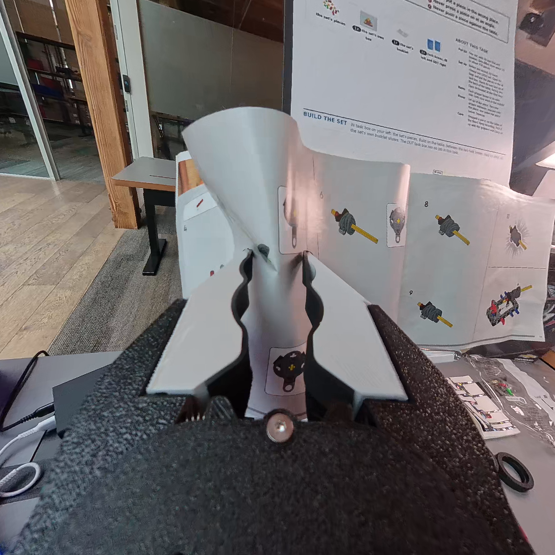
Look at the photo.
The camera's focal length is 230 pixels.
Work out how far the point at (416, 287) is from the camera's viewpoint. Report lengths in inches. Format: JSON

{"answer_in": 10.0}

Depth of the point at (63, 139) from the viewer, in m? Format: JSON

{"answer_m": 4.359}

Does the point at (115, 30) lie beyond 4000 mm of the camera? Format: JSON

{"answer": false}

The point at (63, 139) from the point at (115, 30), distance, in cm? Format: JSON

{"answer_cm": 307.1}

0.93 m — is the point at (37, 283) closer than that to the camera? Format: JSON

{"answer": false}

